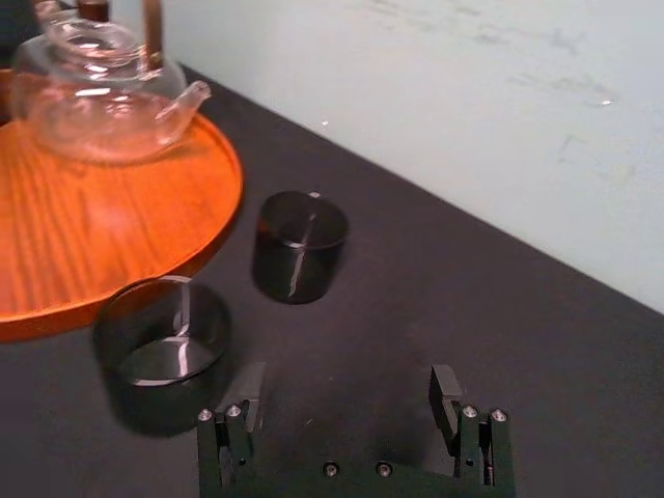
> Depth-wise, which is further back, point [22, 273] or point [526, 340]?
Point [526, 340]
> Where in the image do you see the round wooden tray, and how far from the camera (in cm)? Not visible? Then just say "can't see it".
[105, 239], 30 cm
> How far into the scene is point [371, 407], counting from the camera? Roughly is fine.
26 cm
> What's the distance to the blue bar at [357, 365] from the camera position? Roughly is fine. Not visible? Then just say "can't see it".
can't see it
